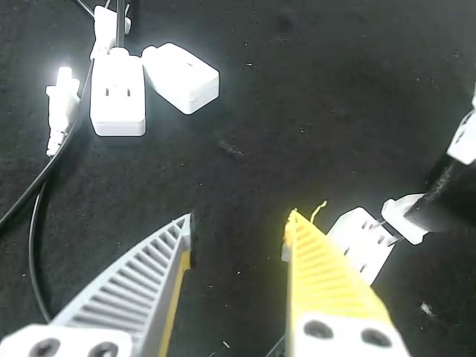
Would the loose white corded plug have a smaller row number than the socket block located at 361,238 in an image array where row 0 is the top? Yes.
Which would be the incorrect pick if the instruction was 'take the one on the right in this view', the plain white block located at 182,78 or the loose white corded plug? The loose white corded plug.
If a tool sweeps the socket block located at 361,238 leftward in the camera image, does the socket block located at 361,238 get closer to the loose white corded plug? Yes.
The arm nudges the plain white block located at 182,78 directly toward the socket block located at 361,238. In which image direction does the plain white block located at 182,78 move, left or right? Right.
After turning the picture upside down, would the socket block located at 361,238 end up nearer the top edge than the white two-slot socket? Yes.
